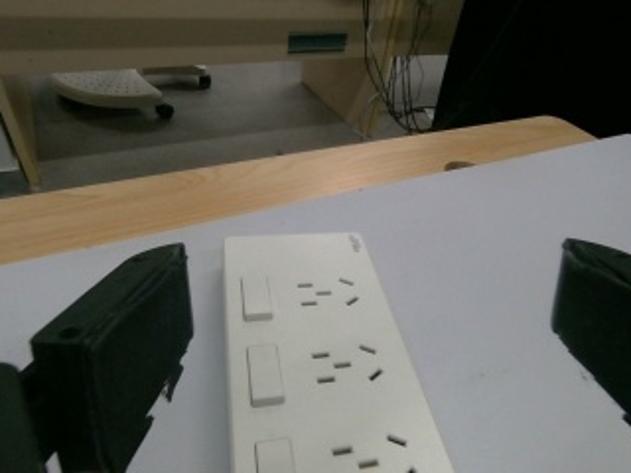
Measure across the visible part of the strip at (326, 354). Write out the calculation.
Actual size ≈ 8.5 cm
Edge pixels: (228, 358), (405, 352)
Apparent size = √((405 - 228)² + (358 - 352)²) = 177 px
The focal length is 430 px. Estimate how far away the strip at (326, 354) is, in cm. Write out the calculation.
Distance = focal length · actual size / apparent size = 430 · 8.5 / 177 = 20.6 cm
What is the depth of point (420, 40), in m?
1.526
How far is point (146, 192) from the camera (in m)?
0.347
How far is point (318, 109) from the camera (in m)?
1.895
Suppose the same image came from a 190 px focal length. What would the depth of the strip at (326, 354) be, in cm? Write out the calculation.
Distance = focal length · actual size / apparent size = 190 · 8.5 / 177 = 9.1 cm
